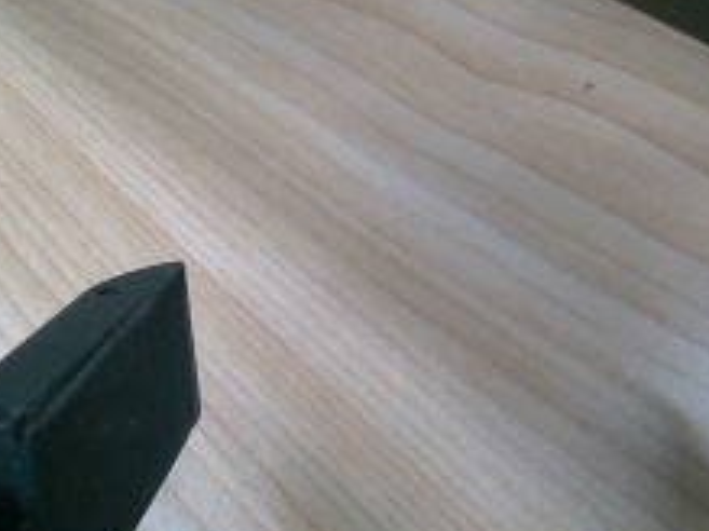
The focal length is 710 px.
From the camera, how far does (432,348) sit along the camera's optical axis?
0.124 m

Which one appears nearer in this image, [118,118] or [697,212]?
[697,212]

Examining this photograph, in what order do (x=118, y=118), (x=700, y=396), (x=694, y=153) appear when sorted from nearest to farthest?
(x=700, y=396) < (x=694, y=153) < (x=118, y=118)

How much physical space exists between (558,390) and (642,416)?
0.56 inches

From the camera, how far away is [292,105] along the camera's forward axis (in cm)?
15.3

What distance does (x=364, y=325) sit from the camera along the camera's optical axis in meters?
0.128

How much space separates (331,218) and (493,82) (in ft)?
0.152

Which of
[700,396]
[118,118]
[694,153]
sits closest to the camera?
[700,396]

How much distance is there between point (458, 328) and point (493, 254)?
0.016 meters

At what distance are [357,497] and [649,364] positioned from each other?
5.4 centimetres

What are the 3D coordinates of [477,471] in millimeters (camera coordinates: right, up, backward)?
(20, -33, -114)

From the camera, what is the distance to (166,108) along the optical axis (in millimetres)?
157

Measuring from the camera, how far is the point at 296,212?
141 millimetres

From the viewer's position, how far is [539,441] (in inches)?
4.49

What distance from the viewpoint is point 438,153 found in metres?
0.142

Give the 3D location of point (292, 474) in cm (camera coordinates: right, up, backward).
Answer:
(-1.0, -3.4, -11.8)

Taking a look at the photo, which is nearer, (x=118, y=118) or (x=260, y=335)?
(x=260, y=335)

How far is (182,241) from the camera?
0.464ft

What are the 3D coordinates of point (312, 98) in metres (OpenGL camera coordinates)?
(-0.009, 0.036, -0.153)

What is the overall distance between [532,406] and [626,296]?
0.088 ft

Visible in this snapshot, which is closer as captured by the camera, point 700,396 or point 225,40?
point 700,396

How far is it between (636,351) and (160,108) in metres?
0.111

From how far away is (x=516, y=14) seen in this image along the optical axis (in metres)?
0.155
